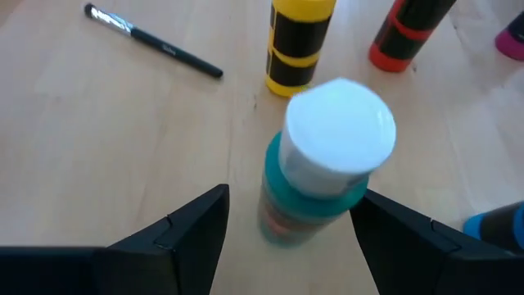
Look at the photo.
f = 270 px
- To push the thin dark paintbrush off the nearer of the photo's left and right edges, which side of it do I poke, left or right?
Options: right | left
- right
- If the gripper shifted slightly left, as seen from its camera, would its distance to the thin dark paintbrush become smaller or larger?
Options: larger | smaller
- smaller
